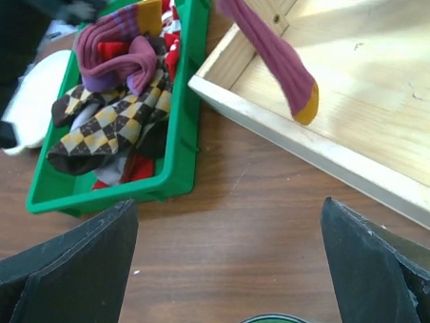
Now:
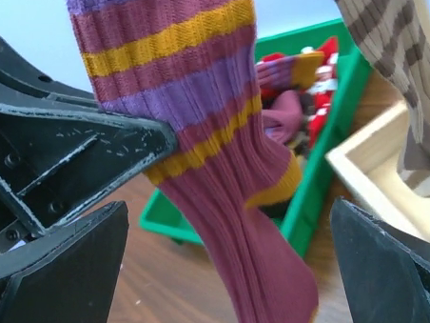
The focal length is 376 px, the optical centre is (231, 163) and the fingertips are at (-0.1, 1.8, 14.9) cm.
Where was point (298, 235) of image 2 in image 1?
[182, 159]
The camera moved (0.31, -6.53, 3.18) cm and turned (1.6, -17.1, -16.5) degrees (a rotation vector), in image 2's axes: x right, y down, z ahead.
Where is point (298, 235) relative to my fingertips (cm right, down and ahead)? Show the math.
Match in image 1: (182, 159)
Lens distortion: small
Without the rotation = (182, 159) rotated by (-1.6, 17.1, 16.5) degrees = (295, 172)
Shift in y = 172 - 235 = -63 px
Pixels from centre = 172 - 163 = 9 px
Depth = (focal length * move down - pixels from centre * move ahead) / shift = (376 * (-6.53) - 9 * 3.18) / (-63) = (-2455.28 - 28.62) / (-63) = -2483.9 / (-63) = 39.4 cm
Right of the camera = (x - centre x) * depth / focal length = (298 - 231) * 39.4 / 376 = 7.0 cm
Down from the camera = (y - centre y) * depth / focal length = (235 - 163) * 39.4 / 376 = 7.5 cm
Offset = (right, down, depth) - fingertips = (7.0, 7.5, 39.4) - (-0.1, 1.8, 14.9) = (7.1, 5.7, 24.5) cm
Is that point where the fingertips would close? no
